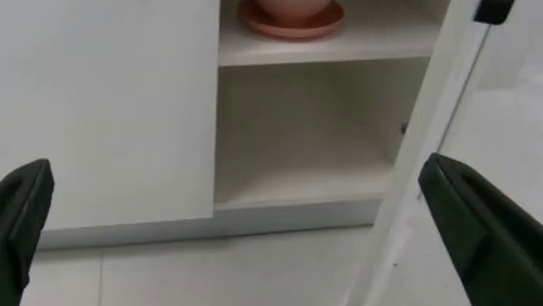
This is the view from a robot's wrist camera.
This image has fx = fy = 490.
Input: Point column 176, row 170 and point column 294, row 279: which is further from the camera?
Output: point column 294, row 279
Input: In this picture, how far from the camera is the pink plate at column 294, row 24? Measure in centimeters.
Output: 78.8 cm
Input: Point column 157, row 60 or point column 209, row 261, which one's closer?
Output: point column 157, row 60
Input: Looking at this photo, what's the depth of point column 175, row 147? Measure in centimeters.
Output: 74.0 cm
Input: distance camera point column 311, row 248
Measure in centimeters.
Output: 97.2 cm
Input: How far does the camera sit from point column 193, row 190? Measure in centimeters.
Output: 79.6 cm
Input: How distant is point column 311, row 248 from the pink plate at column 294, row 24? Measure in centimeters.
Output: 43.0 cm
